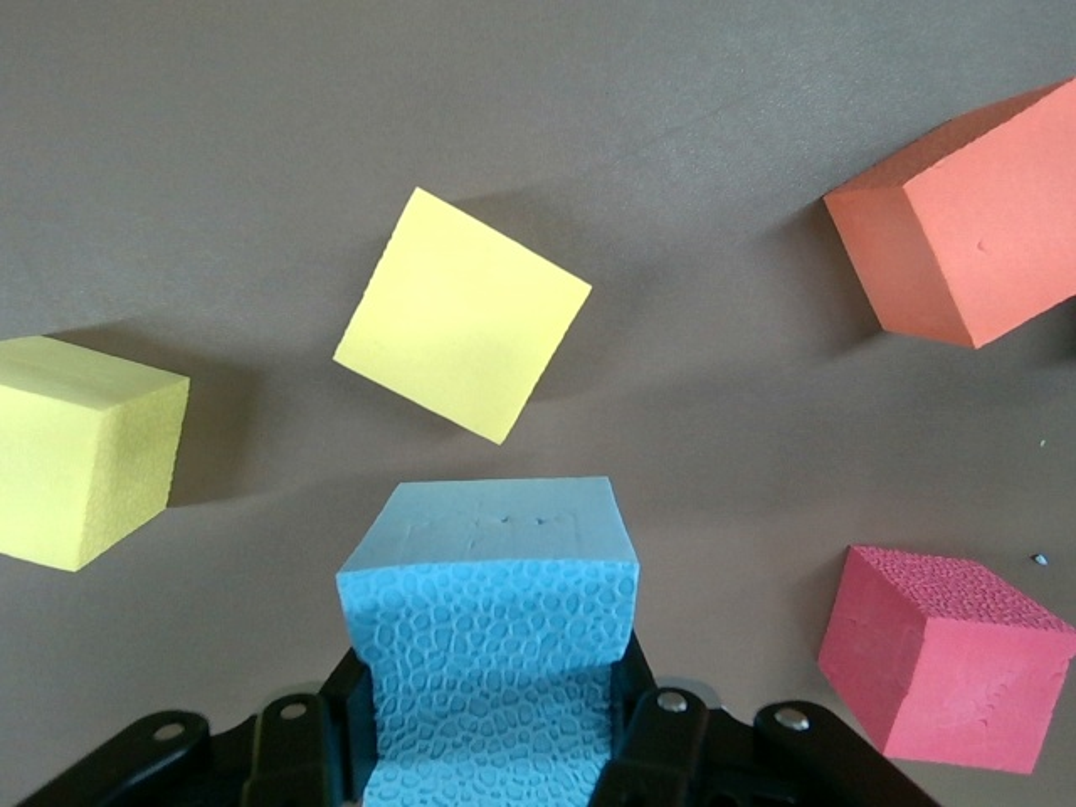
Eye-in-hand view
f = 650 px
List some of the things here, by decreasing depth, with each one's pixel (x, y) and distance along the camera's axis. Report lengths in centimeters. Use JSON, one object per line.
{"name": "pink foam cube", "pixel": [935, 658], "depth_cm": 23.6}
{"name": "yellow foam cube", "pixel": [89, 439], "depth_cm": 21.0}
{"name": "orange foam cube", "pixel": [965, 234], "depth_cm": 20.6}
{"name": "yellow sticky note", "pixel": [458, 318], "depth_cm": 20.4}

